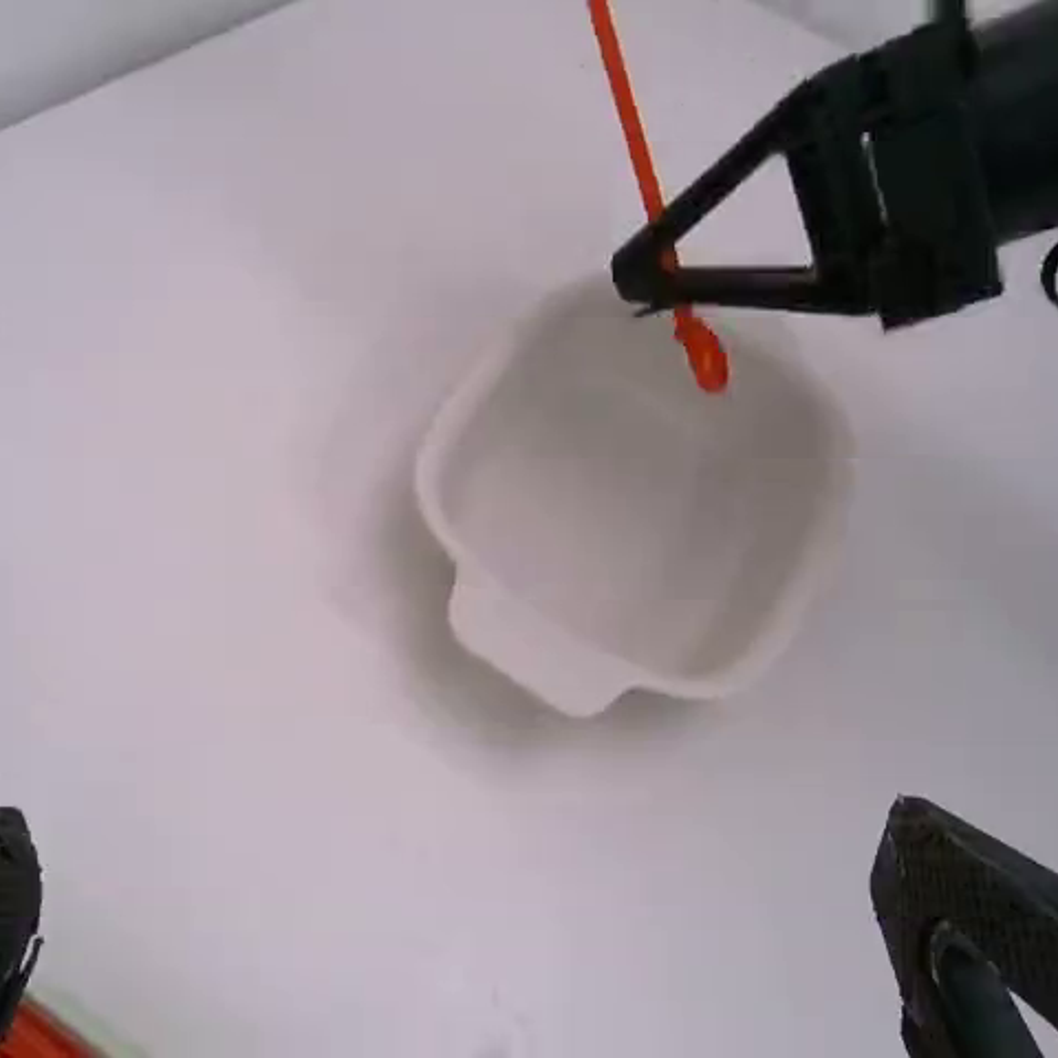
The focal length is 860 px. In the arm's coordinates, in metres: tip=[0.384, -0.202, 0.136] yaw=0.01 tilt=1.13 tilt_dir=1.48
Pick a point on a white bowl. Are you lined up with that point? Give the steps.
White bowl: pixel (635, 523)
Going straight down, the gripper lands at: (328, 1054)
Offset right in the picture ≈ 0.109 m
Offset up in the picture ≈ 0.191 m
Picture right, in the arm's axes = (cos(yaw), sin(yaw)) = (cos(0.01), sin(0.01)) = (1.000, 0.010)
Picture up, in the arm's axes = (-sin(yaw), cos(yaw)) = (-0.010, 1.000)
Move = offset right * picture right + offset up * picture up = 0.109 * (1.000, 0.010) + 0.191 * (-0.010, 1.000) = (0.107, 0.192) m
New position = tip + move = (0.384, -0.202) + (0.107, 0.192) = (0.491, -0.010) m
Distance to move = sqrt(0.107^2 + 0.192^2) = 0.220 m
Lined up (within 0.02 m)? 0.220 >= 0.02, so no
